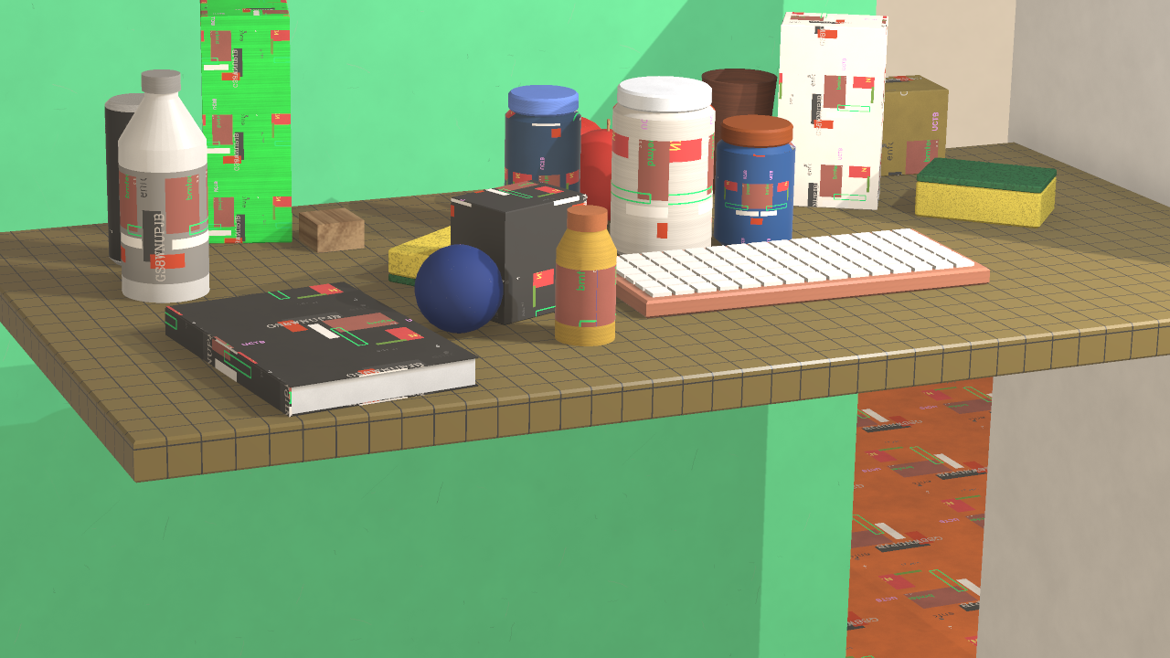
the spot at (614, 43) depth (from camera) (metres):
3.04
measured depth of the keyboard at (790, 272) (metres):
2.37
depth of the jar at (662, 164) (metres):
2.42
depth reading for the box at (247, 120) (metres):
2.46
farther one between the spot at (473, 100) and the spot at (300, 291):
spot at (473, 100)
